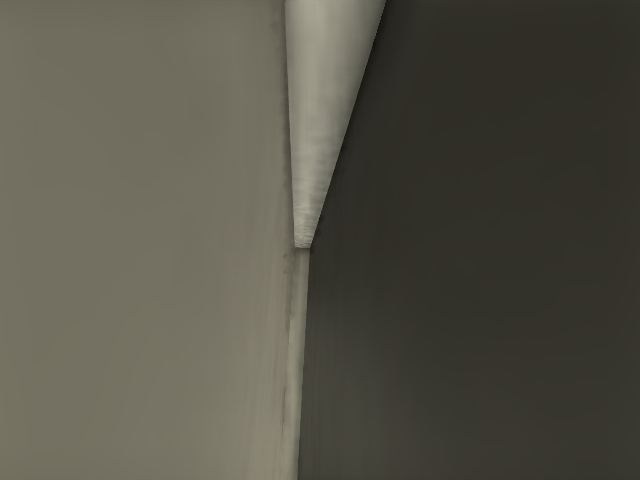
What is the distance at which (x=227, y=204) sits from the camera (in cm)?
11.2

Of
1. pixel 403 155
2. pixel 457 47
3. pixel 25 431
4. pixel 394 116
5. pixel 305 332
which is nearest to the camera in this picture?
pixel 25 431

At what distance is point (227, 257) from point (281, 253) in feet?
1.175

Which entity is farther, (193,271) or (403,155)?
(403,155)

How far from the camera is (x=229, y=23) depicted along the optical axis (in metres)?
0.099

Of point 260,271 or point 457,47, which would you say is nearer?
point 457,47

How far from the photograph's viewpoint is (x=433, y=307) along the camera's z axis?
14.0cm

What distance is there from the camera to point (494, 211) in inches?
3.94

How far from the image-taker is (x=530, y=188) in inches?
3.34

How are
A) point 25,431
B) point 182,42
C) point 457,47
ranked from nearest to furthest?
1. point 25,431
2. point 182,42
3. point 457,47

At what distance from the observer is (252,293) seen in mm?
189

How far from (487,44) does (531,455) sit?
144 millimetres

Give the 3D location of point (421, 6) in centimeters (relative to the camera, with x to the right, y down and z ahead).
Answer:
(6.7, -15.3, 18.0)

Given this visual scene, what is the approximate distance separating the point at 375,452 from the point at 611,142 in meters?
0.246

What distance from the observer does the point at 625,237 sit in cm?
5.9

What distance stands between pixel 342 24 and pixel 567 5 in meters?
0.279

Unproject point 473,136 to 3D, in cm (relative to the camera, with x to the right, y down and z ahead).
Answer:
(6.4, -4.3, 11.6)

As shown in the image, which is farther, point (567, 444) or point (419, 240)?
point (419, 240)

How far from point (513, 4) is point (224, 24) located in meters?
0.101

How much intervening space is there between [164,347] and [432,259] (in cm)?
12.5

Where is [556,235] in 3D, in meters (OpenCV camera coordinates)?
(0.065, -0.001, 0.075)

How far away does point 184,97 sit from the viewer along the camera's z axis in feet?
0.220

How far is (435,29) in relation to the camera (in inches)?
6.21
